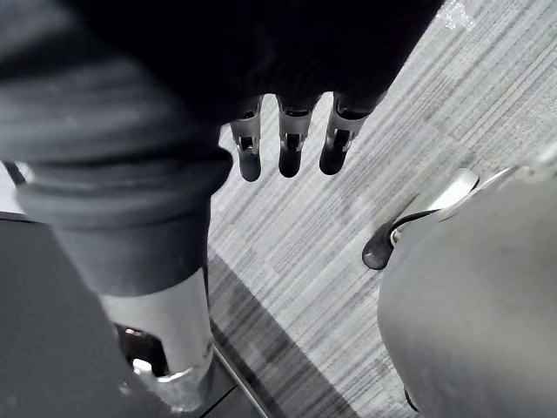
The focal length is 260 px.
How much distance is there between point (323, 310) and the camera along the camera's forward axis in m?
0.605

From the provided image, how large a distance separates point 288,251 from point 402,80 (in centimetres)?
44.6

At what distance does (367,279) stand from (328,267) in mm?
87

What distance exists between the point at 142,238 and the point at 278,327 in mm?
648

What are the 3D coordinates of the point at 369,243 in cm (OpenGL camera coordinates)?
(20.9, -5.1, -55.3)

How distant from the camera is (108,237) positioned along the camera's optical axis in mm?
58

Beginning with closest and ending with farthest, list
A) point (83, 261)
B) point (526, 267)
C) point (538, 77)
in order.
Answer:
1. point (83, 261)
2. point (526, 267)
3. point (538, 77)

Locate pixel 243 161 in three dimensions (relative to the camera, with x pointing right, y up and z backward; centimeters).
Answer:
(-1.9, 4.0, -18.3)

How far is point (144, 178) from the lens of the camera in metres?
0.054

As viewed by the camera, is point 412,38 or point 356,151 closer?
point 412,38

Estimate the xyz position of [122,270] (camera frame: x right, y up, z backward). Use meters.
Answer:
(-0.036, -0.012, -0.064)

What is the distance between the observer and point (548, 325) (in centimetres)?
10.2

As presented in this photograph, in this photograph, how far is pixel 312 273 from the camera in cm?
61.9

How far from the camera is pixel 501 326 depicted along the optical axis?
11.6 cm

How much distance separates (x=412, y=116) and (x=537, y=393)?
21.93 inches

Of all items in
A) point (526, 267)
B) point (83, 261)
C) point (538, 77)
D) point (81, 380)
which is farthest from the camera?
point (538, 77)

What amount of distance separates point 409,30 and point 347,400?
0.692 metres

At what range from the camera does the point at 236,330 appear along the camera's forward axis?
69.9 centimetres

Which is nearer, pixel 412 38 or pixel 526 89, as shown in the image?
pixel 412 38

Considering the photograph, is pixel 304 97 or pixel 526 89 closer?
pixel 304 97

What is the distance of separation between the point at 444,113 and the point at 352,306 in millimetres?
437

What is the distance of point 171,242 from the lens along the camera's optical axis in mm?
64

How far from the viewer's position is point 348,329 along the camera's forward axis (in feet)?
1.904
